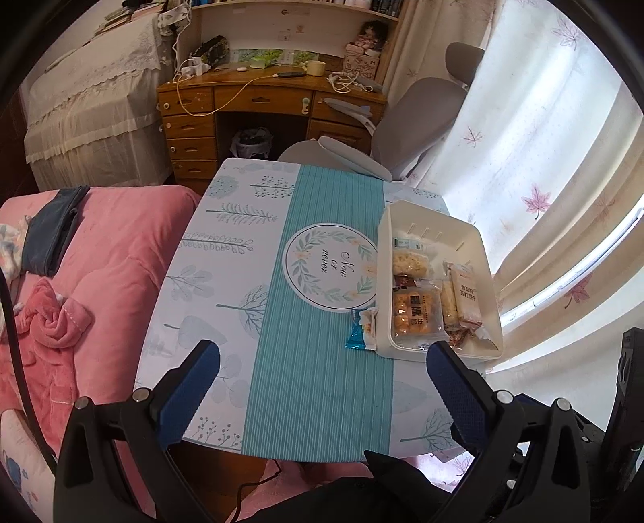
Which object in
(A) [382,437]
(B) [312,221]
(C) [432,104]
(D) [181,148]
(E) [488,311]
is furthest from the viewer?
(D) [181,148]

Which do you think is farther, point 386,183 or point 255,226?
point 386,183

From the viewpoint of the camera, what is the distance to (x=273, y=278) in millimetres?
448

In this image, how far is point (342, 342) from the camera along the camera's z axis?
1.333 ft

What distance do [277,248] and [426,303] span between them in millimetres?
295

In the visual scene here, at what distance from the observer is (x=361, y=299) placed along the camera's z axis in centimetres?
45.4

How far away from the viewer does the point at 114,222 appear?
1.923 feet

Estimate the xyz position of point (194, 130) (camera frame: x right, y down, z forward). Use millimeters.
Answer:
(-686, -778, 1059)

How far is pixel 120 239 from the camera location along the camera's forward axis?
56.1 centimetres

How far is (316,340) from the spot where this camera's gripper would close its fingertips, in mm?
281

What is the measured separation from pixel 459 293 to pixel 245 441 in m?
0.436

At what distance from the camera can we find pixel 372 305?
45.2 centimetres

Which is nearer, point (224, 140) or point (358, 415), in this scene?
point (358, 415)

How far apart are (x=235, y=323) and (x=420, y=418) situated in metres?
0.358

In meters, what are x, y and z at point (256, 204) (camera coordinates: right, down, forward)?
(-0.144, -0.155, 0.535)

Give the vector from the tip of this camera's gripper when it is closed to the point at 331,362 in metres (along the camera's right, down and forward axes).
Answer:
(0.018, 0.111, 0.255)

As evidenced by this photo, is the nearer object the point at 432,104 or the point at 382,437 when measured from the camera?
the point at 382,437

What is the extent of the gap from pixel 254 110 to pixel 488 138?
1.036 metres

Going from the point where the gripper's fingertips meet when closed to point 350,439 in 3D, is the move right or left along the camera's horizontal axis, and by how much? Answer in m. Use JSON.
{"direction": "right", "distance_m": 0.047}

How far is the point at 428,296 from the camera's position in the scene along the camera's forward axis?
1.297 ft

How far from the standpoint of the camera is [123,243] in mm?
556

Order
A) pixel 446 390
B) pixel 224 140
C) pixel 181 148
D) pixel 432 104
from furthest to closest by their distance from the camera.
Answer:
pixel 224 140 > pixel 181 148 > pixel 432 104 > pixel 446 390

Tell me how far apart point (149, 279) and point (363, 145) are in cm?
114.5

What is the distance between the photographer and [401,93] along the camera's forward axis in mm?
907

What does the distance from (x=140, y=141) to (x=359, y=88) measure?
1.222m

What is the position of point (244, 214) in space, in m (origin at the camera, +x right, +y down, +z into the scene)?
(-0.166, -0.129, 0.515)

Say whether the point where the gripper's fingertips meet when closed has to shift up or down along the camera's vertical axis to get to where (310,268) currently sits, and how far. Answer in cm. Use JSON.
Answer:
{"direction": "up", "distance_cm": 4.2}
